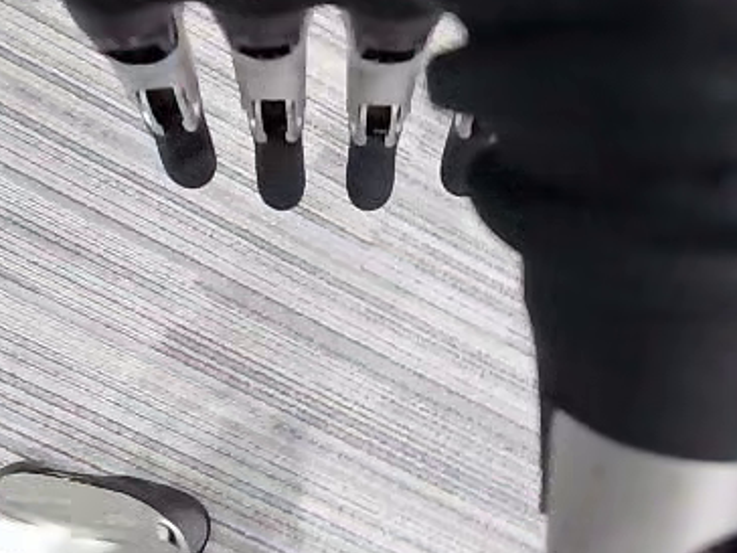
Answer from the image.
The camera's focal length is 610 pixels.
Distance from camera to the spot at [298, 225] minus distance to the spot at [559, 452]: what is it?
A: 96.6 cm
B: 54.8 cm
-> B: 54.8 cm
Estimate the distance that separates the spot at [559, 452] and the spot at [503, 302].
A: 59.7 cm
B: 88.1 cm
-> A: 59.7 cm
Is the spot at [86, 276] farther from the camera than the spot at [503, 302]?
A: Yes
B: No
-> B: No
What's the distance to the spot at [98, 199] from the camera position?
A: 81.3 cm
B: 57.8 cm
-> B: 57.8 cm
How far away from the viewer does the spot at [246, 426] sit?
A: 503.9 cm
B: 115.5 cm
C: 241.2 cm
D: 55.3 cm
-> D: 55.3 cm
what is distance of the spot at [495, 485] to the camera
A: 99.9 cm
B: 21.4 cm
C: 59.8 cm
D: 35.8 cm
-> C: 59.8 cm
